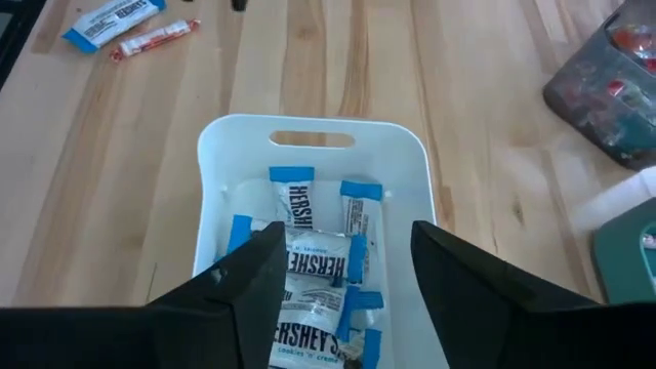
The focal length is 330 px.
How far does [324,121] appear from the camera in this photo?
20.7 cm

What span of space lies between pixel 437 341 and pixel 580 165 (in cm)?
25.6

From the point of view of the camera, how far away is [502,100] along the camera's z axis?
1.108ft

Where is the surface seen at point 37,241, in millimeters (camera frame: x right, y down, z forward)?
(-203, 43, 231)

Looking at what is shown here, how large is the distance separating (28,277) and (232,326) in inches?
9.89

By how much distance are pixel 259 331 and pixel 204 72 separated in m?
0.286

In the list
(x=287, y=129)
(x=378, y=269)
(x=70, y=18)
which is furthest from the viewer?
(x=70, y=18)

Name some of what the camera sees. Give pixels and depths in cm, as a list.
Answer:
- white bin (238,154): 22.6 cm

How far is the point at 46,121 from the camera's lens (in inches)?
10.53

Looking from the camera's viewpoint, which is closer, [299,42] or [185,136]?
[185,136]

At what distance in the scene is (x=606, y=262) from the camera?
10.30 inches

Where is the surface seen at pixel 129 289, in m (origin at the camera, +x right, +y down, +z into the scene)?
(-0.135, 0.075, 0.227)

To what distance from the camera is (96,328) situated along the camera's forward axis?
3.3cm

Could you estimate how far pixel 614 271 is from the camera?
0.832 ft

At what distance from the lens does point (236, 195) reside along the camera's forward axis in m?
0.255

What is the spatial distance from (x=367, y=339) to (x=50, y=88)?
0.324 metres

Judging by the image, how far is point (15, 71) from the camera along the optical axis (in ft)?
0.926

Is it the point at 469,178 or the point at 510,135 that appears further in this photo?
the point at 510,135
